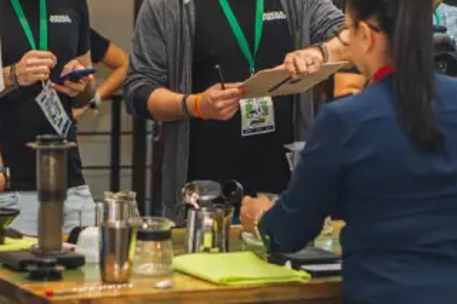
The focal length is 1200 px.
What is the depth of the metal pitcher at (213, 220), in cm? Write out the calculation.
Endpoints: (211, 180), (211, 252)
Real span ≈ 17.9 cm
Span in the image = 252 − 180 = 72 px
Depth = focal length × real span ÷ span in the image = 1200 × 17.9 ÷ 72 = 298.3 cm
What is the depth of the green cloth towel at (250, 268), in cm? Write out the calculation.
Endpoints: (176, 271), (303, 271)
Real span ≈ 29.1 cm
Span in the image = 303 − 176 = 127 px
Depth = focal length × real span ÷ span in the image = 1200 × 29.1 ÷ 127 = 275.0 cm
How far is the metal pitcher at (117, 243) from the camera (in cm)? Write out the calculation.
Endpoints: (119, 192), (119, 284)
Real span ≈ 20.2 cm
Span in the image = 284 − 192 = 92 px
Depth = focal length × real span ÷ span in the image = 1200 × 20.2 ÷ 92 = 263.5 cm
